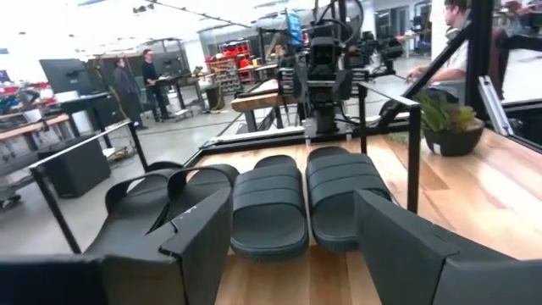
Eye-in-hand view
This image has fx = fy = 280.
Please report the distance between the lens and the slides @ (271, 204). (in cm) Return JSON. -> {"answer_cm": 31}
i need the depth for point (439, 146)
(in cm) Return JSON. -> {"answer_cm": 54}
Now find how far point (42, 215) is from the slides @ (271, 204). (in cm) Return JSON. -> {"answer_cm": 343}
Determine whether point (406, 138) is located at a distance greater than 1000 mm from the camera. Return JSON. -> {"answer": false}
